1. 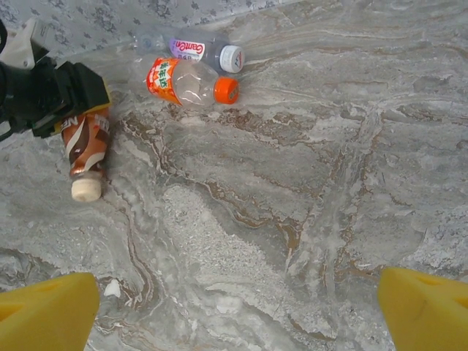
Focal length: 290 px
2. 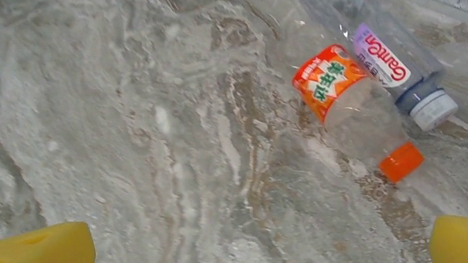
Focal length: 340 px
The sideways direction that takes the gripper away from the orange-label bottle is left.
